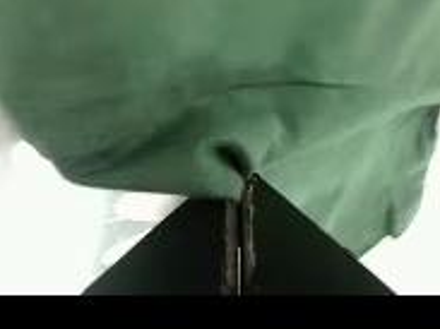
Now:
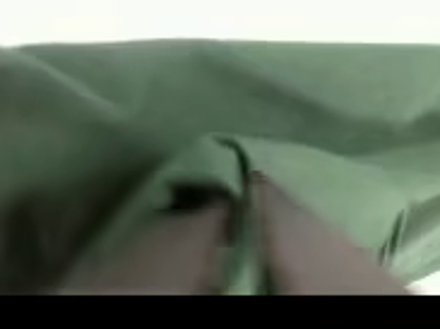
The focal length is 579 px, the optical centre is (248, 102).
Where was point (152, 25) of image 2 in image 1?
out of view
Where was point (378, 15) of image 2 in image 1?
out of view
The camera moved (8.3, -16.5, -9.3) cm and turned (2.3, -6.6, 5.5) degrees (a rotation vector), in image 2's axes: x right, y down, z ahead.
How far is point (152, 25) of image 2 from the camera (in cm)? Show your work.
Match in image 1: out of view, so can't triangulate
Depth: about 20.3 cm
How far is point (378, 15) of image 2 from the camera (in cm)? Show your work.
Match in image 1: out of view, so can't triangulate
Depth: about 27.5 cm
